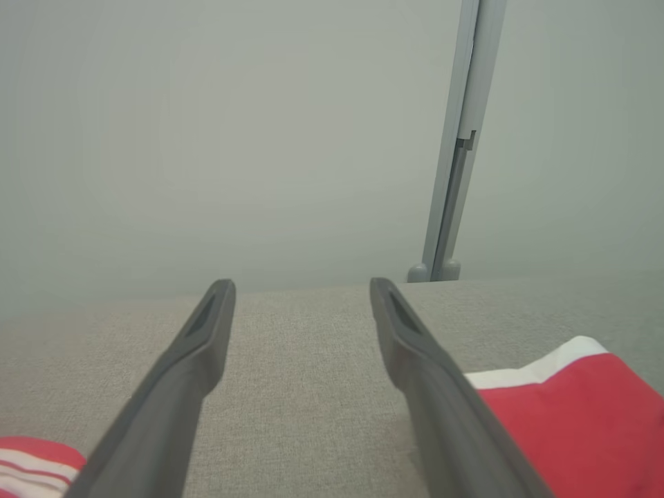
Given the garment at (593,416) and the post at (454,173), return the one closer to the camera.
the garment
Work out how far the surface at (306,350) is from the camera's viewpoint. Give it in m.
0.293 meters
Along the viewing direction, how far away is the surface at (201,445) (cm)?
20.6 centimeters
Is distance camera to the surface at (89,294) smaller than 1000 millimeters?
yes
